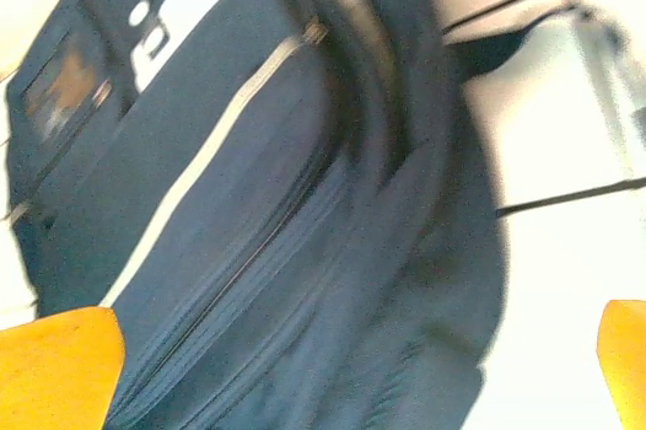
the backpack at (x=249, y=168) left/right from fingers ... left by 43 mm
fingertip approach distance the backpack ... 113 mm
